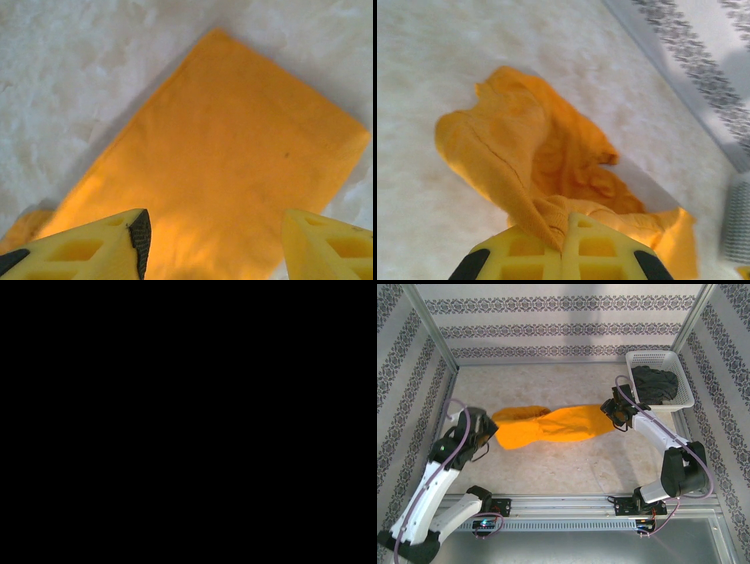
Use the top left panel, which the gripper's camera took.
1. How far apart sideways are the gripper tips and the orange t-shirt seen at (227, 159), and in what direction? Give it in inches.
Around 0.4 in right.
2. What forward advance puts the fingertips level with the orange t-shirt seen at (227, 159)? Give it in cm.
It's 10.7 cm.
